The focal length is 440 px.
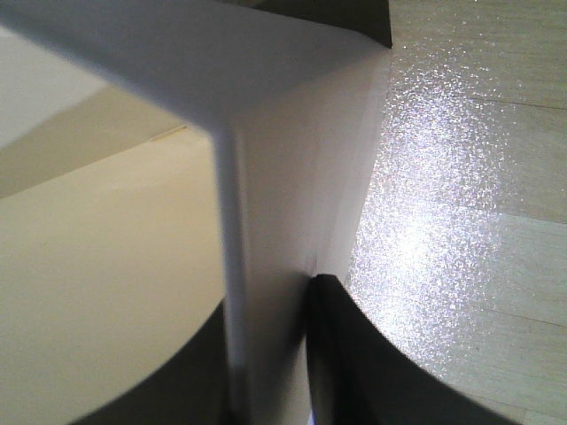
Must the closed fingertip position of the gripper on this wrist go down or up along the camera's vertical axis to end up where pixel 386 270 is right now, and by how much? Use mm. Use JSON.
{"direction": "down", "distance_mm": 73}

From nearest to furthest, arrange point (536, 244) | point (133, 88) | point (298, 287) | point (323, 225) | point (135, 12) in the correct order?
point (133, 88)
point (135, 12)
point (298, 287)
point (323, 225)
point (536, 244)

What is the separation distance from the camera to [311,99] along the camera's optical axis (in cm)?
7.9

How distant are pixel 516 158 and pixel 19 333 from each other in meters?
0.511

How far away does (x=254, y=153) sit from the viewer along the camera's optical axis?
0.059m

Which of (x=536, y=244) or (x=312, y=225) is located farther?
(x=536, y=244)

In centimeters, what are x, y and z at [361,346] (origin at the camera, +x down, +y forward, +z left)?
(3.0, 8.8, -1.5)

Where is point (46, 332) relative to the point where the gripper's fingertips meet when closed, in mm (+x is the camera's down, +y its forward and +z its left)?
(41, 113, 126)

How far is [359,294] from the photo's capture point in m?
1.007

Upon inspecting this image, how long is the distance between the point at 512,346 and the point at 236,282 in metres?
0.663

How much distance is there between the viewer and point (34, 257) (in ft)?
0.974

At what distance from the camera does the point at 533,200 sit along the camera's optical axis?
1.756 feet

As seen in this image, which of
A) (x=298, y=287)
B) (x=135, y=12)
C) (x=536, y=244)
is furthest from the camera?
(x=536, y=244)

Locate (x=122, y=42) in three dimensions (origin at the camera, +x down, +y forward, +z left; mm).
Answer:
(-22, 63, 23)

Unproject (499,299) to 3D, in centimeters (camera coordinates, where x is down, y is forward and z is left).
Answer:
(13.2, 57.6, -27.6)

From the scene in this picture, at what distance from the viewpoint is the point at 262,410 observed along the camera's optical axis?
3.30 inches

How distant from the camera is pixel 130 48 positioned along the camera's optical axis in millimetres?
63

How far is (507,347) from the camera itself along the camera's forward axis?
24.36 inches

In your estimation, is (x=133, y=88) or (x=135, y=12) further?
(x=135, y=12)

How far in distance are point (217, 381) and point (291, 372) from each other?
0.033 metres

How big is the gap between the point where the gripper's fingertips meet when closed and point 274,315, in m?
0.039

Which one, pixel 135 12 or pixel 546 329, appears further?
pixel 546 329

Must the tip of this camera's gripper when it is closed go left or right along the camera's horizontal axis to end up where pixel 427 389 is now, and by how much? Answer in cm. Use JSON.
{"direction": "right", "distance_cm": 2.2}

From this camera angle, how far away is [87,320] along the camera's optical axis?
25.1 cm

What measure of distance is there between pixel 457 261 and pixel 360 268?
146 mm

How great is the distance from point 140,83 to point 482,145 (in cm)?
53.3

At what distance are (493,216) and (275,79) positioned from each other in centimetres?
54.0
